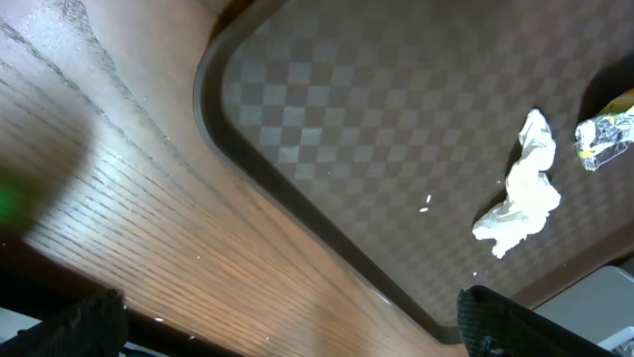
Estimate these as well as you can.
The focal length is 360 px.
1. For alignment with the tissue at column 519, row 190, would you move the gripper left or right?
right
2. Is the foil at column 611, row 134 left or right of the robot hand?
right
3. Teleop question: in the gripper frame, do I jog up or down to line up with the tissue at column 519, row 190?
down
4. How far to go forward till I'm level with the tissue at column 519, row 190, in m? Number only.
0.171
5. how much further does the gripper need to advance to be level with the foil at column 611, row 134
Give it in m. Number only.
0.188
